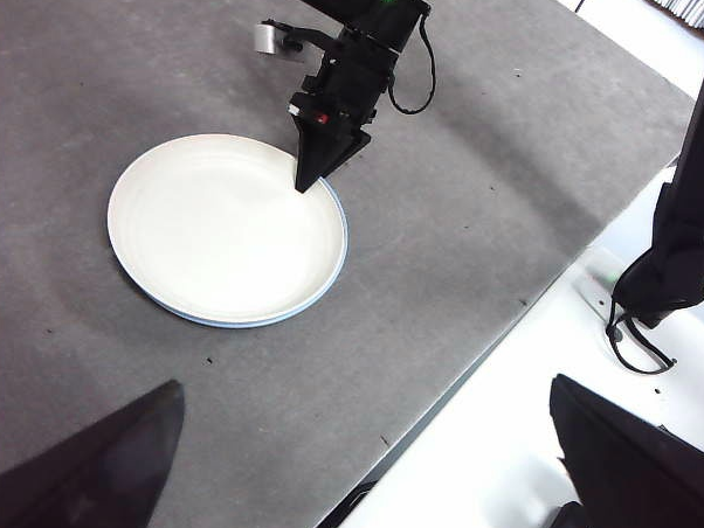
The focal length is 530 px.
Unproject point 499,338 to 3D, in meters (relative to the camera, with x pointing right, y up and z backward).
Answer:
(0.150, -0.075, -0.533)

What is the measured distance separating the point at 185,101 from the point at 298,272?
0.846 feet

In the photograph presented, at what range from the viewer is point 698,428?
1.677 ft

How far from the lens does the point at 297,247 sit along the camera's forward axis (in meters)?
0.516

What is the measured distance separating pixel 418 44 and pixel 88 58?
44.2cm

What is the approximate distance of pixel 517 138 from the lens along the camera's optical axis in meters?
0.718

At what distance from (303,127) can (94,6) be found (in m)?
0.353

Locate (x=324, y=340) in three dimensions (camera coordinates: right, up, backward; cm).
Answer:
(-2.5, -6.9, -47.8)

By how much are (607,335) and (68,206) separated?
0.545 m

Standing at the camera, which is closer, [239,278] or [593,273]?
[239,278]

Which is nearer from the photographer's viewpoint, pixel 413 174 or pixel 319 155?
pixel 319 155

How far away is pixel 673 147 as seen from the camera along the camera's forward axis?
0.797 metres

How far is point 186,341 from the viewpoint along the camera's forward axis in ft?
1.471

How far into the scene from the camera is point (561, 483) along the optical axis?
45.2cm

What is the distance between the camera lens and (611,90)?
33.35 inches

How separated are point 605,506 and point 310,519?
1.109ft

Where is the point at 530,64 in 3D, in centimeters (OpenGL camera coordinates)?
(28.1, 31.4, -83.1)

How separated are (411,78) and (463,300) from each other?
355mm

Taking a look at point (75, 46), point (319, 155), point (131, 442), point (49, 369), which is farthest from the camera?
point (75, 46)

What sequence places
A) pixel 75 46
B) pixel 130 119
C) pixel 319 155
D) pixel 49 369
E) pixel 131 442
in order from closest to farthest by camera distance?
1. pixel 131 442
2. pixel 49 369
3. pixel 319 155
4. pixel 130 119
5. pixel 75 46

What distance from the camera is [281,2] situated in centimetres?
76.2

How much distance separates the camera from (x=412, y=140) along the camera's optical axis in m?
0.663

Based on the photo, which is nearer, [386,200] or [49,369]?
[49,369]
